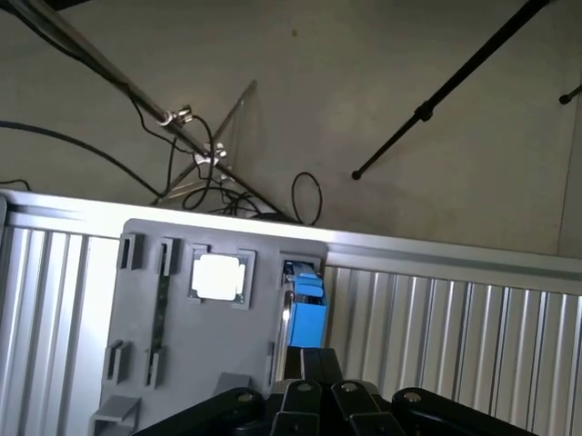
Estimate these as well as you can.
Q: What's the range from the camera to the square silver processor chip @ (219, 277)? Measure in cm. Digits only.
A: 34.7
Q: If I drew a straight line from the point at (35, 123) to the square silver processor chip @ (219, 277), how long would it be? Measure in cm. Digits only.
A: 121.4
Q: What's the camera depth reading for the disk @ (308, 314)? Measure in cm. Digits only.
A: 20.9
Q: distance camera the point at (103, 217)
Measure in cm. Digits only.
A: 36.6
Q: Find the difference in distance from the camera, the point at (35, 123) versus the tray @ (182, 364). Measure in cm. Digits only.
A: 82.9
